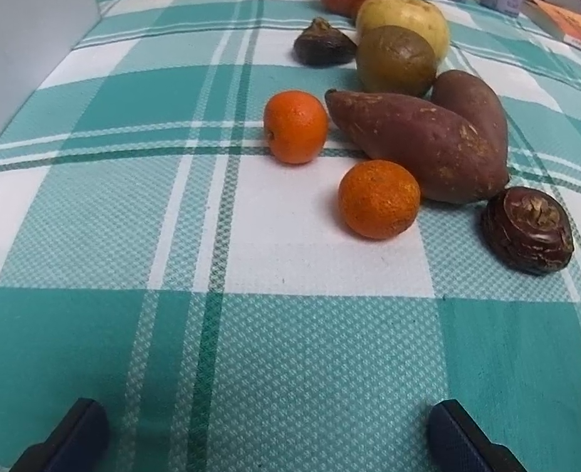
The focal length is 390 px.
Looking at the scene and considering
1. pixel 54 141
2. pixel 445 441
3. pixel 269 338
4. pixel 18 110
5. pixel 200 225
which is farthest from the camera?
pixel 18 110

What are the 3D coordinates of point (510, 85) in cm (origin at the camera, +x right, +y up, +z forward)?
(17.8, 12.8, 26.2)

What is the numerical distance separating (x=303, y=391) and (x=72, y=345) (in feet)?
0.26

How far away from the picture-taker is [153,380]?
0.11m

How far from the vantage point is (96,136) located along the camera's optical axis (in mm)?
192

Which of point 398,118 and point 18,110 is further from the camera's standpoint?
point 18,110

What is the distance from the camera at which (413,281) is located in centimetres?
13.7

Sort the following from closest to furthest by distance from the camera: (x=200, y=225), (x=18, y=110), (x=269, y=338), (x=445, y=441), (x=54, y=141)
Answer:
(x=445, y=441), (x=269, y=338), (x=200, y=225), (x=54, y=141), (x=18, y=110)

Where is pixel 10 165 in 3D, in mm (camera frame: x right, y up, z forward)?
(-160, 48, 180)

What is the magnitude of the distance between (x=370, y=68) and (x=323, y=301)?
13.8cm

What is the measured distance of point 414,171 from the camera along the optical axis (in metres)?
0.15

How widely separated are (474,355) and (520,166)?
12.7cm

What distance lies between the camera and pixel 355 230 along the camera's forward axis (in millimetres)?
146

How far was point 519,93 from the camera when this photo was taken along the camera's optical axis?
255 millimetres

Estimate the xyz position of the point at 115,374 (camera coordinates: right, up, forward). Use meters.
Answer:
(-0.057, -0.043, 0.110)

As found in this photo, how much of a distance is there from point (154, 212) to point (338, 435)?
112mm

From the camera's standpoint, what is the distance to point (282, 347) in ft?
0.39

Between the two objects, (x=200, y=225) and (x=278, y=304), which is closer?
(x=278, y=304)

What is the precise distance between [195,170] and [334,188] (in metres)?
0.06

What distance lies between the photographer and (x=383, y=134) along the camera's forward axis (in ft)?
0.51

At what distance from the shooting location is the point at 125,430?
9.8 cm

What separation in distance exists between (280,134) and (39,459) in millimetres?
146
